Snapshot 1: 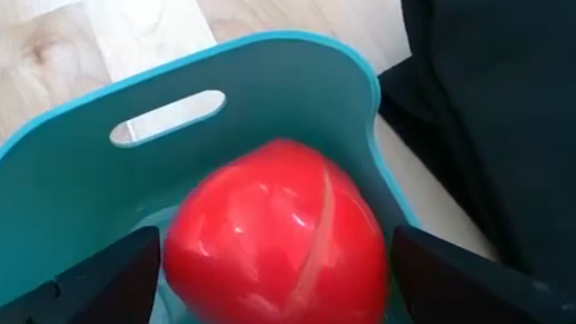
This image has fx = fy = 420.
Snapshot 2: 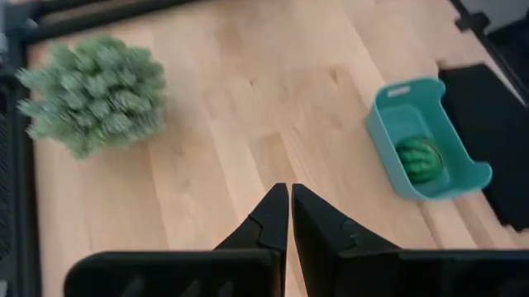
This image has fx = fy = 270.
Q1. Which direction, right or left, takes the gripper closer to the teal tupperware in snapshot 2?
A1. right

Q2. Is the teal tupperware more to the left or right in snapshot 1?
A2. left

